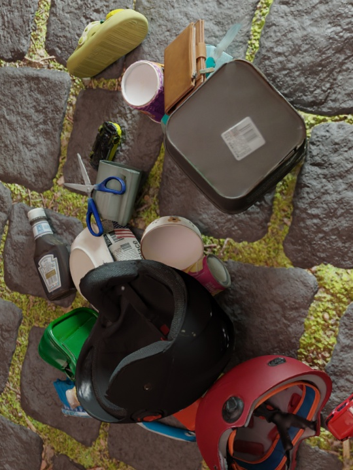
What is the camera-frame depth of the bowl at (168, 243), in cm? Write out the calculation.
Edge pixels: (140, 244), (203, 244)
Actual span parallel to the image plane ≈ 11.4 cm
Span in pixels = 203 − 140 = 63 px
Focal length ≈ 600 px
Distance = focal length × actual span ÷ span in pixels = 600 × 11.4 ÷ 63 = 108.6 cm
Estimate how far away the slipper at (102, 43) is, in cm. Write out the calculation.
Edge pixels: (67, 70), (144, 15)
Actual span parallel to the image plane ≈ 18.2 cm
Span in pixels = √((144 − 67)² + (70 − 15)²) = 95 px
Distance = focal length × actual span ÷ span in pixels = 600 × 18.2 ÷ 95 = 114.9 cm
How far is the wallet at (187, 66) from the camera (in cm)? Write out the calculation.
Edge pixels: (203, 20), (166, 113)
Actual span parallel to the image plane ≈ 16.6 cm
Span in pixels = √((203 − 166)² + (113 − 20)²) = 100 px
Distance = focal length × actual span ÷ span in pixels = 600 × 16.6 ÷ 100 = 99.6 cm
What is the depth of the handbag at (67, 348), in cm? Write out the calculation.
Edge pixels: (92, 309), (67, 376)
Actual span parallel to the image plane ≈ 14.0 cm
Span in pixels = √((92 − 67)² + (376 − 309)²) = 72 px
Distance = focal length × actual span ÷ span in pixels = 600 × 14.0 ÷ 72 = 116.7 cm
